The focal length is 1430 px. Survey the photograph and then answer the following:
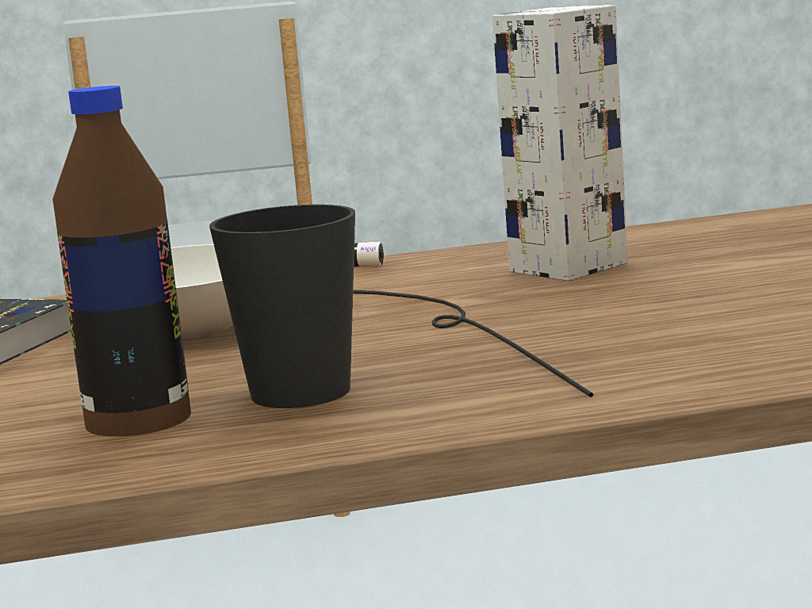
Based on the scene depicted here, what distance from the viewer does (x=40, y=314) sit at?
109.0 centimetres

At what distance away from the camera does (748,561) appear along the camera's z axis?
7.010 feet

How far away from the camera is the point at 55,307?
111.0 cm

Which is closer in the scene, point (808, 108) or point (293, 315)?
point (293, 315)

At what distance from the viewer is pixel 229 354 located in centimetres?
102.3

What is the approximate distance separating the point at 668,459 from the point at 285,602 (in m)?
1.394

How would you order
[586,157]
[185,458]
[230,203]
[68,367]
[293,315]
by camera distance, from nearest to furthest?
[185,458] < [293,315] < [68,367] < [586,157] < [230,203]

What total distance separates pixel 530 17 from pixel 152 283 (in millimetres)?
425

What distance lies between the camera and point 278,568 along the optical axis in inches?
88.69

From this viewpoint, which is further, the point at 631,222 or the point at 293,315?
the point at 631,222

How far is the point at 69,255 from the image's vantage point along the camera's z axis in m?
0.842

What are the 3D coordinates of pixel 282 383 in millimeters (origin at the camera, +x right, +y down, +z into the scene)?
(-76, 48, 881)

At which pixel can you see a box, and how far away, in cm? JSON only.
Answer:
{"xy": [561, 140], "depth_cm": 112.6}

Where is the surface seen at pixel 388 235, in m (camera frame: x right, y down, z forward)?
(-0.050, -0.202, 4.224)

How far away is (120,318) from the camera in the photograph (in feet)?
2.762

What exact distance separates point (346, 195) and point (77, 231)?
132.34 inches

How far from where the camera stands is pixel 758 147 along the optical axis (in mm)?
4288

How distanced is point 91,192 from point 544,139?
0.432 meters
